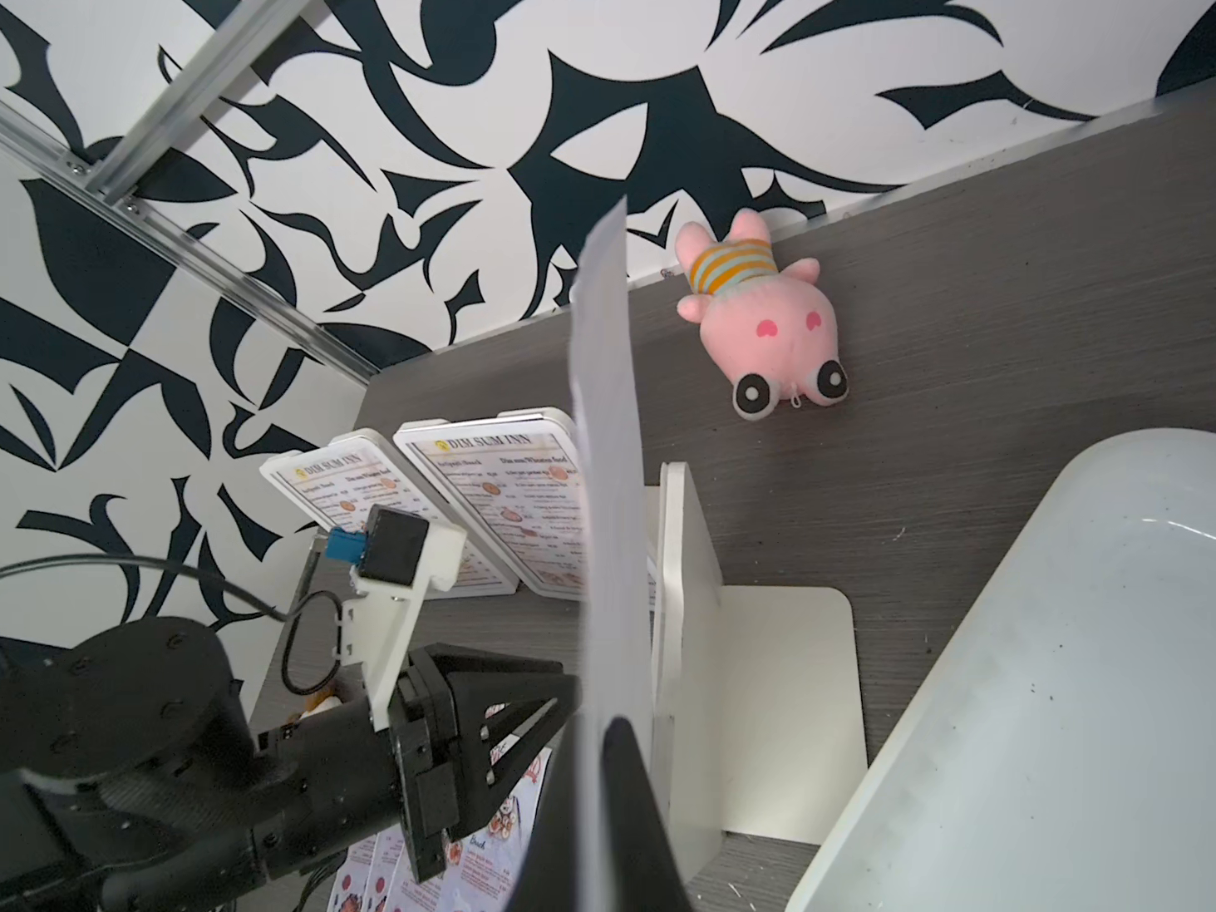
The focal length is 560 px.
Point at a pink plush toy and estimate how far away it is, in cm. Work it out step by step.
Location: (760, 313)
Edges: (700, 328), (826, 297)
Span in the image = sqrt((826 - 700)**2 + (328 - 297)**2) = 130 px
Physical span ~ 10.4 cm
Distance from the camera = focal length * physical span / span in the image = 560 * 10.4 / 130 = 44.8 cm
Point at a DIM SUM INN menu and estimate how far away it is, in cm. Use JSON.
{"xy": [340, 479], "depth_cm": 49.3}
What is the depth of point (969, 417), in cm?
41.2
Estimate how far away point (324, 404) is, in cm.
92.7
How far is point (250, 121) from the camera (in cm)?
61.1
